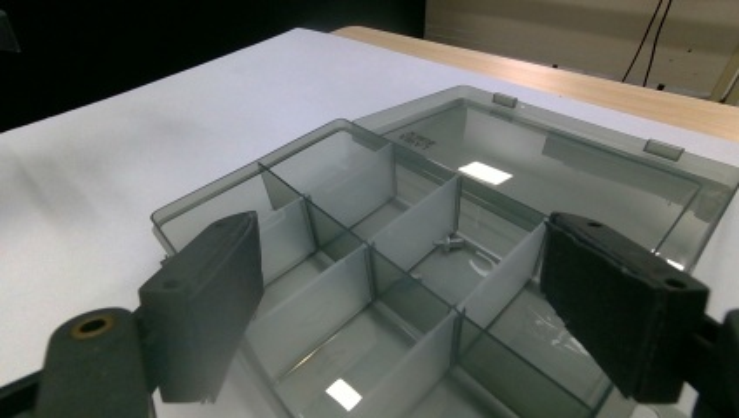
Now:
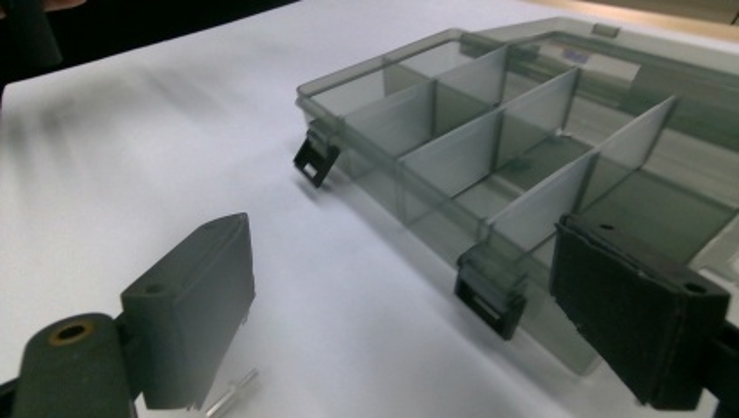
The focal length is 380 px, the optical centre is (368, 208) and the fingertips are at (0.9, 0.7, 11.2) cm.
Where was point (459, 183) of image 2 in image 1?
[336, 321]
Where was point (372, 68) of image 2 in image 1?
[247, 175]
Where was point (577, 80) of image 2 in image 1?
[460, 187]
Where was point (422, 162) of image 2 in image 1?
[285, 315]
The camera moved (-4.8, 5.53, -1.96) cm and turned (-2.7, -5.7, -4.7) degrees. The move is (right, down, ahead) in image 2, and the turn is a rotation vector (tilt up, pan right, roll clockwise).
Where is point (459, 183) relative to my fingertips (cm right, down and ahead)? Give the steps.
Same point in image 1: (336, 321)
Lens distortion: small
With the camera's turn undone = (336, 321) rotated by (2.7, 5.7, 4.7) degrees = (366, 300)
Disparity in y = 300 − 183 = 117 px
Pixels from centre = 300 − 208 = 92 px
Depth = (focal length × move down − pixels from centre × move ahead) ÷ disparity = (380 × 5.53 − 92 × (-1.96)) ÷ 117 = (2101.4 − (-180.32)) ÷ 117 = 2281.72 ÷ 117 = 19.5 cm
Right of the camera = (x − centre x) × depth ÷ focal length = (459 − 368) × 19.5 ÷ 380 = 4.7 cm
Down from the camera = (y − centre y) × depth ÷ focal length = (183 − 208) × 19.5 ÷ 380 = -1.3 cm
Offset = (right, down, depth) − fingertips = (4.7, -1.3, 19.5) − (0.9, 0.7, 11.2) = (3.8, -2.0, 8.3) cm
Between the fingers? no
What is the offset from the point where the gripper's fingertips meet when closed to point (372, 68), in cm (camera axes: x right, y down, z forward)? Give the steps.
Same point in image 1: (247, 175)
Lens distortion: small
With the camera's turn undone = (247, 175) rotated by (2.7, 5.7, 4.7) degrees = (291, 150)
Disparity in y = 150 − 68 = 82 px
Pixels from centre = 150 − 208 = -58 px
Depth = (focal length × move down − pixels from centre × move ahead) ÷ disparity = (380 × 5.53 − (-58) × (-1.96)) ÷ 82 = (2101.4 − 113.68) ÷ 82 = 1987.72 ÷ 82 = 24.2 cm
Right of the camera = (x − centre x) × depth ÷ focal length = (372 − 368) × 24.2 ÷ 380 = 0.3 cm
Down from the camera = (y − centre y) × depth ÷ focal length = (68 − 208) × 24.2 ÷ 380 = -8.9 cm
Offset = (right, down, depth) − fingertips = (0.3, -8.9, 24.2) − (0.9, 0.7, 11.2) = (-0.6, -9.6, 13.0) cm
Between the fingers? no
